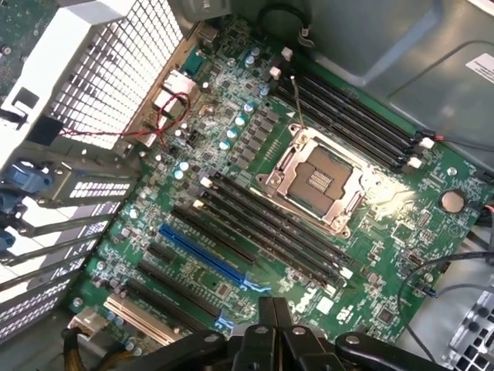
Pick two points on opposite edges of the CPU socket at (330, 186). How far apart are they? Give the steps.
Actual span ≈ 8.2 cm
Edge pixels: (281, 159), (359, 202)
Span in the image = √((359 − 281)² + (202 − 159)²) = 89 px
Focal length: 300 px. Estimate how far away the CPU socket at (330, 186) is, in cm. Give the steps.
Depth = focal length × actual span / span in the image = 300 × 8.2 / 89 = 27.6 cm
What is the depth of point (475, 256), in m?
0.237
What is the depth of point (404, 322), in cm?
27.8
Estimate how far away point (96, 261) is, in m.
0.288
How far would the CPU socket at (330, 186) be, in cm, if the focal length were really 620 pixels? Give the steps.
Depth = focal length × actual span / span in the image = 620 × 8.2 / 89 = 57.1 cm
